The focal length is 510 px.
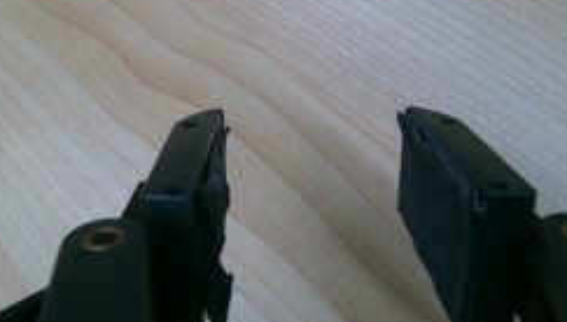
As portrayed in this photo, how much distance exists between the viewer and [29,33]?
0.181 m

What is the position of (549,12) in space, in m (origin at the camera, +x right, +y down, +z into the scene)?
(0.077, -0.043, 0.145)

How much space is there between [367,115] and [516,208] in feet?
0.269

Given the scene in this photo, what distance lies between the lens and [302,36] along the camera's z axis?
0.159m

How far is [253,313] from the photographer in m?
0.142

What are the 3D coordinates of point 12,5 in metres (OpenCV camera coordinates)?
(-0.103, -0.059, 0.186)

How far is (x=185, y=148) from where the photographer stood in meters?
0.086

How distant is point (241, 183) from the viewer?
152mm

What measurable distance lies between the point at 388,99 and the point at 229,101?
0.159 ft

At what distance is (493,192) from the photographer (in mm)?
69

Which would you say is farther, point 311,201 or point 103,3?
point 103,3

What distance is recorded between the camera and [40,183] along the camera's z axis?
0.165m

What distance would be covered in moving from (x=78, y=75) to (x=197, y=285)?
123mm

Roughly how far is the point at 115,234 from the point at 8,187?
0.120 meters

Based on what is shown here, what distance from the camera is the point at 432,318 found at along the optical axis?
133 mm

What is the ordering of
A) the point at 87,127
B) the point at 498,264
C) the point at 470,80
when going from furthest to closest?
the point at 87,127 > the point at 470,80 > the point at 498,264

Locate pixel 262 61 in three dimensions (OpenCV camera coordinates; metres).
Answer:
(-0.007, -0.032, 0.160)

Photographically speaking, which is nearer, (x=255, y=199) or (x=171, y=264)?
(x=171, y=264)

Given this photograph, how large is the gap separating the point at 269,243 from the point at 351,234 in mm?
23

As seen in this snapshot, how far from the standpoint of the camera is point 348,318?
13.7cm

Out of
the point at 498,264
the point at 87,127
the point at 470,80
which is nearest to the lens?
the point at 498,264
